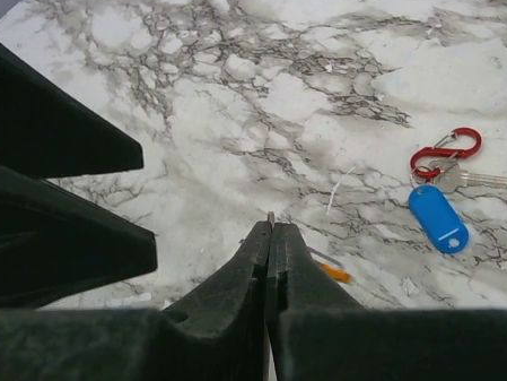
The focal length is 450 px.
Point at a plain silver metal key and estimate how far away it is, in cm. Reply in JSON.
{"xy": [452, 179], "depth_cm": 28.9}
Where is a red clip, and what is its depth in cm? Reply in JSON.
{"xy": [436, 150], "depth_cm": 29.7}
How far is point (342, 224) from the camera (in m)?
0.295
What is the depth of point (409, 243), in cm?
27.6
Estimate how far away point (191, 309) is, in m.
0.078
